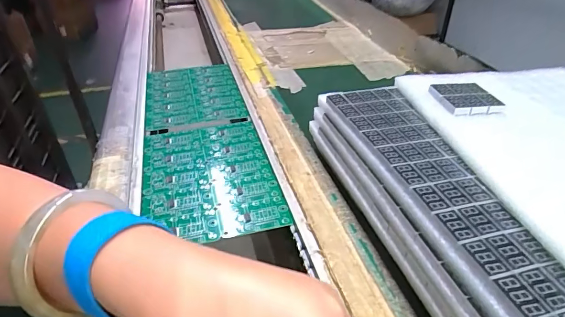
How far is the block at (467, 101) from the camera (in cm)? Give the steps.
Edges: (429, 87), (505, 108)
Real size ~ 6.8 cm
Apparent size = sqrt((505 - 429)**2 + (108 - 87)**2) = 79 px
Focal length ~ 380 px
Distance from the camera = focal length * real size / apparent size = 380 * 6.8 / 79 = 32.7 cm
